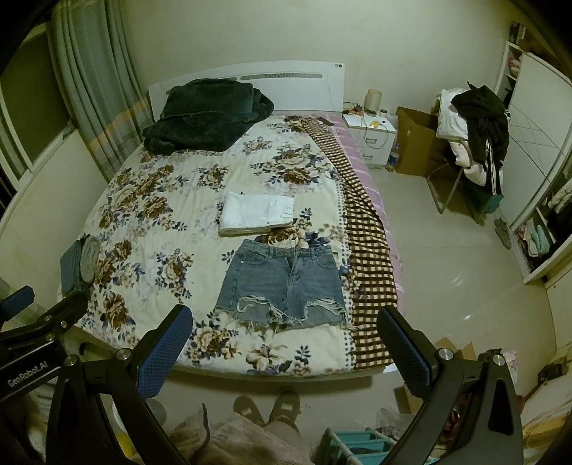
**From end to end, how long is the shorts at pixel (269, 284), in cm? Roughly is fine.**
about 48 centimeters

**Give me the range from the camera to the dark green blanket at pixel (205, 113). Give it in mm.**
about 1431 millimeters

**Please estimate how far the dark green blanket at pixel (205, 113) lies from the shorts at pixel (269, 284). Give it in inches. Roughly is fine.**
about 56 inches

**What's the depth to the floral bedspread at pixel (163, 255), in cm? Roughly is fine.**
about 97 centimeters

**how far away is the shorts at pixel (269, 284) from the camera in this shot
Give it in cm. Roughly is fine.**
about 87 centimeters

